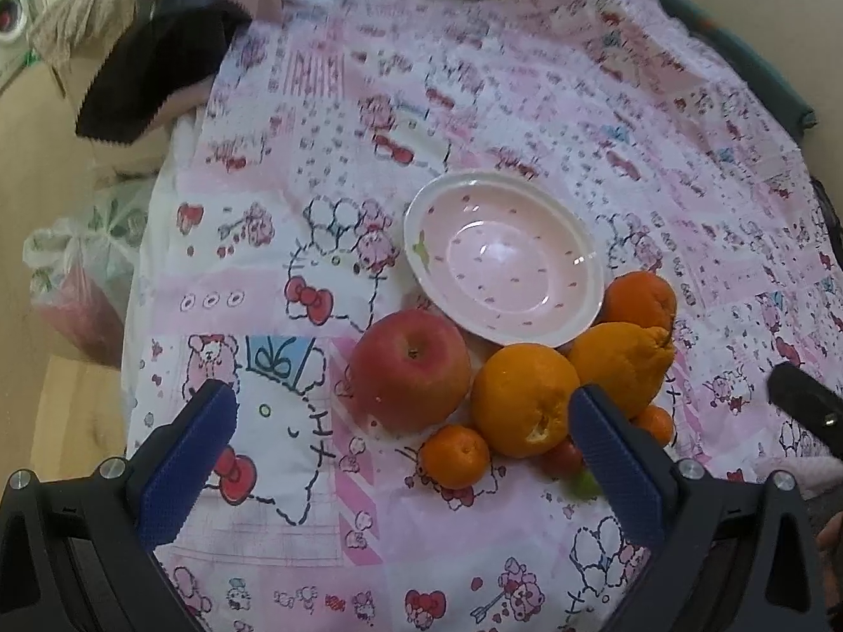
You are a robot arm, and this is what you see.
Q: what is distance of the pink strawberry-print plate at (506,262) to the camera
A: 36.8 cm
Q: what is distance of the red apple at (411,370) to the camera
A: 23.0 cm
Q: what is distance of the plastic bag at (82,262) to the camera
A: 53.9 cm
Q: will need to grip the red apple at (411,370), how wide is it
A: 7.8 cm
